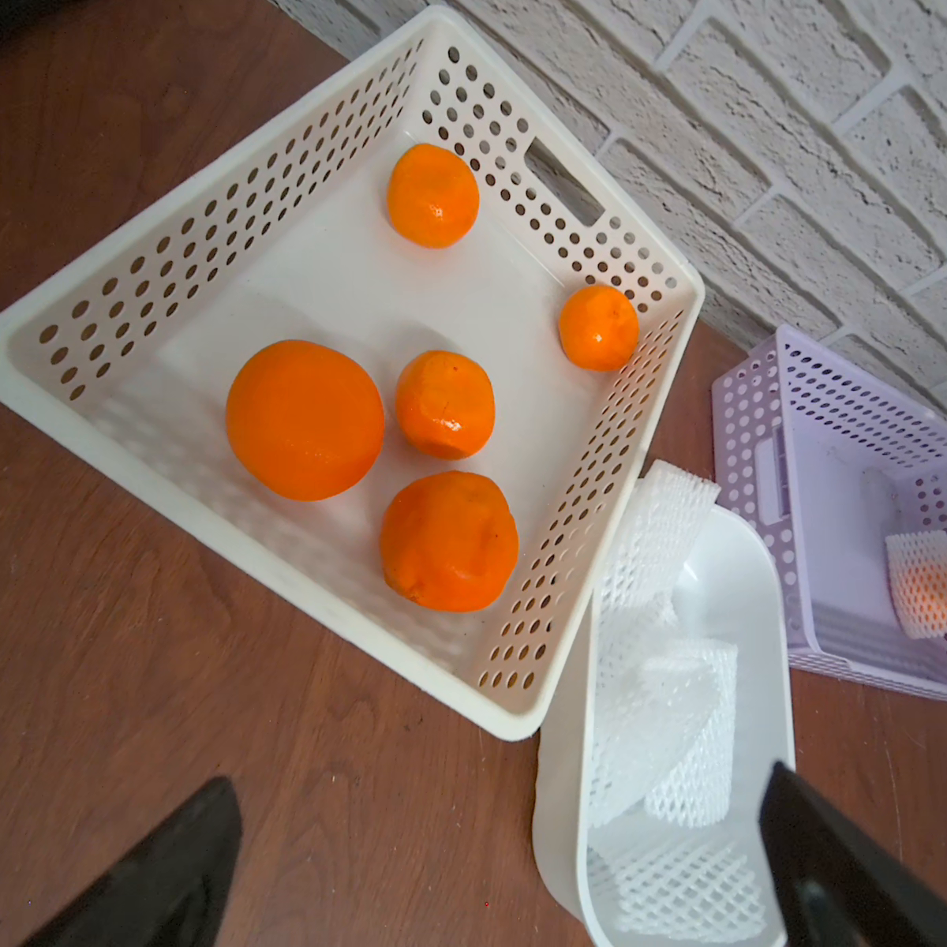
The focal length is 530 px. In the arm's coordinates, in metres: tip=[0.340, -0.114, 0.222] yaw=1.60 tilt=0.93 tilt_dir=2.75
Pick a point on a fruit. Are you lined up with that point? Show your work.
Fruit: at (435, 192)
Going straight down, the gripper lands at: (303, 732)
Error right in the picture ~ 0.035 m
Error up in the picture ~ 0.304 m
Picture right, in the arm's axes = (cos(yaw), sin(yaw)) = (cos(1.60), sin(1.60)) = (-0.029, 1.000)
Picture up, in the arm's axes = (-sin(yaw), cos(yaw)) = (-1.000, -0.029)
Move = error right * picture right + error up * picture up = 0.035 * (-0.029, 1.000) + 0.304 * (-1.000, -0.029) = (-0.305, 0.026) m
Goal = tip + move = (0.340, -0.114) + (-0.305, 0.026) = (0.035, -0.088) m
Length of the move = sqrt((-0.305)**2 + 0.026**2) = 0.306 m
Lined up (within 0.02 m)? 0.306 >= 0.02, so no
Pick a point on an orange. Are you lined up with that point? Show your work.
Orange: at (304, 399)
Going straight down, the gripper lands at: (303, 732)
Error right in the picture ~ -0.027 m
Error up in the picture ~ 0.141 m
Picture right, in the arm's axes = (cos(yaw), sin(yaw)) = (cos(1.60), sin(1.60)) = (-0.029, 1.000)
Picture up, in the arm's axes = (-sin(yaw), cos(yaw)) = (-1.000, -0.029)
Move = error right * picture right + error up * picture up = -0.027 * (-0.029, 1.000) + 0.141 * (-1.000, -0.029) = (-0.140, -0.031) m
Goal = tip + move = (0.340, -0.114) + (-0.140, -0.031) = (0.200, -0.145) m
Length of the move = sqrt((-0.140)**2 + (-0.031)**2) = 0.143 m
Lined up (within 0.02 m)? 0.143 >= 0.02, so no
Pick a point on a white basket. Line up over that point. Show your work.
White basket: at (267, 254)
Going straight down, the gripper lands at: (303, 732)
Error right in the picture ~ -0.055 m
Error up in the picture ~ 0.252 m
Picture right, in the arm's axes = (cos(yaw), sin(yaw)) = (cos(1.60), sin(1.60)) = (-0.029, 1.000)
Picture up, in the arm's axes = (-sin(yaw), cos(yaw)) = (-1.000, -0.029)
Move = error right * picture right + error up * picture up = -0.055 * (-0.029, 1.000) + 0.252 * (-1.000, -0.029) = (-0.250, -0.062) m
Goal = tip + move = (0.340, -0.114) + (-0.250, -0.062) = (0.090, -0.176) m
Length of the move = sqrt((-0.250)**2 + (-0.062)**2) = 0.258 m
Lined up before the move (within 0.02 m)? 0.258 >= 0.02, so no
